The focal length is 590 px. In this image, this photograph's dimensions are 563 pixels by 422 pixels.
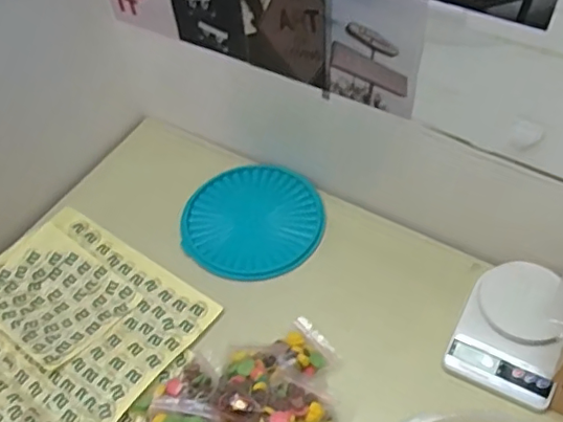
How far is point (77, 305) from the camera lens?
789 millimetres

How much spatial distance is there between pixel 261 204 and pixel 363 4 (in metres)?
0.343

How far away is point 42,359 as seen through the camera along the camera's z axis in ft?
2.371

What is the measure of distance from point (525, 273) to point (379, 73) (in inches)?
12.64

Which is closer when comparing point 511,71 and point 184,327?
point 511,71

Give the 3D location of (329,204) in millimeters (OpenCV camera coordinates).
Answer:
(71, -6, 871)

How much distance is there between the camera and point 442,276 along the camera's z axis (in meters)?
0.794

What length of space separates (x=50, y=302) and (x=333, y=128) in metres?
0.473

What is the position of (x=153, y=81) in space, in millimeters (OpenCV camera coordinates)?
(-218, -216, 1022)

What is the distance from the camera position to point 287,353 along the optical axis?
70.5 cm

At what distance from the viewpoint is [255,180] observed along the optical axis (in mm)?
919

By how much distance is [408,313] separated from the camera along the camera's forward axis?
30.05 inches

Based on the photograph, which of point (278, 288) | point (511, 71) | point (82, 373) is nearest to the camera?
point (511, 71)

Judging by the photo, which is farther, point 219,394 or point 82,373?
point 82,373

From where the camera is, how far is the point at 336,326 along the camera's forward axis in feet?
2.483

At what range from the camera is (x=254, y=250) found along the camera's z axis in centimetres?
83.8

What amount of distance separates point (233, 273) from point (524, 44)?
458mm

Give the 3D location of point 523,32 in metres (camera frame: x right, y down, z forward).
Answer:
(0.228, -0.165, 0.567)

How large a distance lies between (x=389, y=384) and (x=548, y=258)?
26.7 cm

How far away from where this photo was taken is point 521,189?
2.454ft

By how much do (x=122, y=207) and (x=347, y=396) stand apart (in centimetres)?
54.2

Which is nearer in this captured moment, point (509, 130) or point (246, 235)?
point (509, 130)

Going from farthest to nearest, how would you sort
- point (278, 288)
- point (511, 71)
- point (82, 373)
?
point (278, 288), point (82, 373), point (511, 71)
